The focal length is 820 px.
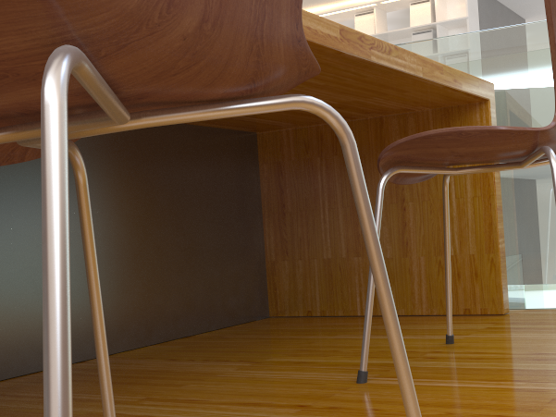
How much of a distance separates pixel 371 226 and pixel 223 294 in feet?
5.47

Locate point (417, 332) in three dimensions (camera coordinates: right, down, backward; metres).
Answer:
(0.33, 0.29, -1.89)

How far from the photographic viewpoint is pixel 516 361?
4.62ft

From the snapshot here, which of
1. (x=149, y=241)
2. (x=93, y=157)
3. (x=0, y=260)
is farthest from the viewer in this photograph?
(x=149, y=241)

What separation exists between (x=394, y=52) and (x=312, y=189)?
2.73 ft

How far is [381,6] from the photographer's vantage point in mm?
9102

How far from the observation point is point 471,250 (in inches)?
83.7

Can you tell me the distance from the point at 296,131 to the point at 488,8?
24.1 ft

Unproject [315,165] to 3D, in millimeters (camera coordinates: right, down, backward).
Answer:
(108, -123, -2377)

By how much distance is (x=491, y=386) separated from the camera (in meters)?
1.22

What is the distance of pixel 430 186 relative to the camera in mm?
2184

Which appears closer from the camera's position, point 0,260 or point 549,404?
point 549,404

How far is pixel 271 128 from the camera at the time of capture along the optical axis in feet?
7.94

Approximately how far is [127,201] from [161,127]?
0.77 feet

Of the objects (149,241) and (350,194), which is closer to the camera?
(149,241)

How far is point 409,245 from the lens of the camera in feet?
7.28

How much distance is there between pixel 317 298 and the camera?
2.38 meters

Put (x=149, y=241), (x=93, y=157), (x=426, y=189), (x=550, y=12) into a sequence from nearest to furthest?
(x=550, y=12) → (x=93, y=157) → (x=149, y=241) → (x=426, y=189)

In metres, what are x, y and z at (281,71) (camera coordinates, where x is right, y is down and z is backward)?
(0.00, -0.10, -0.61)

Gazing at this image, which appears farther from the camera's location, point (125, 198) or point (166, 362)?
point (125, 198)

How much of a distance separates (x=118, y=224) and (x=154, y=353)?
12.6 inches

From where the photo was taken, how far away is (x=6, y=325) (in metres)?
1.68

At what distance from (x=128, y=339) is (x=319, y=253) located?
65cm
